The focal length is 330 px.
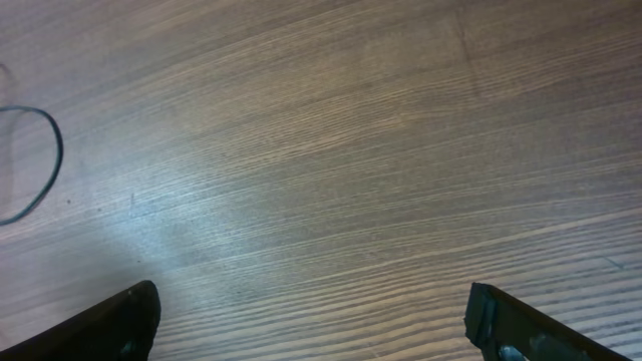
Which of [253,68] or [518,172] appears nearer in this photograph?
[518,172]

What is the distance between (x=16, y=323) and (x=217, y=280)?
0.811 ft

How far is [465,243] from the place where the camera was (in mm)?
281

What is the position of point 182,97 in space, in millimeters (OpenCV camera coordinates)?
(-155, -94, 371)

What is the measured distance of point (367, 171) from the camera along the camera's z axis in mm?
310

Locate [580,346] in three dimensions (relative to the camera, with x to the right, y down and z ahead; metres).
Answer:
(0.049, 0.031, 0.060)

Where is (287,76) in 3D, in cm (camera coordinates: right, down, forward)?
(-3.2, -11.0, 34.8)

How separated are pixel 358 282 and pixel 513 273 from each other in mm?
129

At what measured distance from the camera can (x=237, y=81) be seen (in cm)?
36.0

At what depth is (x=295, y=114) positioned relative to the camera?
337 millimetres

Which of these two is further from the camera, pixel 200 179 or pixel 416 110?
pixel 200 179

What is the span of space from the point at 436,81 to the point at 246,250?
9.74 inches

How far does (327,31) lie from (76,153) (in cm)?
32.9

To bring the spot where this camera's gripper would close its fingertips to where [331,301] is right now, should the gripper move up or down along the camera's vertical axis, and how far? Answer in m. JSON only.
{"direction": "down", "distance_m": 0.075}

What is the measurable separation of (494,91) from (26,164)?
1.771ft

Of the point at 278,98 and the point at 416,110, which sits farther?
the point at 278,98

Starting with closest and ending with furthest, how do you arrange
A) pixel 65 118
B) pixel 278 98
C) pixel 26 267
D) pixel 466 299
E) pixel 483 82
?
1. pixel 466 299
2. pixel 483 82
3. pixel 278 98
4. pixel 26 267
5. pixel 65 118

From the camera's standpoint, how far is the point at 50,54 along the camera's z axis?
42.9 cm

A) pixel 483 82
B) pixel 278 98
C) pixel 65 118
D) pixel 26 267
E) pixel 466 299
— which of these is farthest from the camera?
pixel 65 118

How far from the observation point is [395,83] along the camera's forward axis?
0.321 m

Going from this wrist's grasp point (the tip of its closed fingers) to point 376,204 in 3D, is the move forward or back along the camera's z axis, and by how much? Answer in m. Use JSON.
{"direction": "forward", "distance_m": 0.208}

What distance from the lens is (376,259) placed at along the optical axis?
0.294 metres

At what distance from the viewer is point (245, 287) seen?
1.030ft

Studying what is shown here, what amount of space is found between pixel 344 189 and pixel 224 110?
0.523 feet

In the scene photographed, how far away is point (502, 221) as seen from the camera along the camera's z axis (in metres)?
0.278

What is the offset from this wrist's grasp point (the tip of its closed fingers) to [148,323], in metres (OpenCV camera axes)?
(-0.046, 0.005, -0.006)

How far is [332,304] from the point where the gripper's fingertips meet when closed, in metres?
0.215
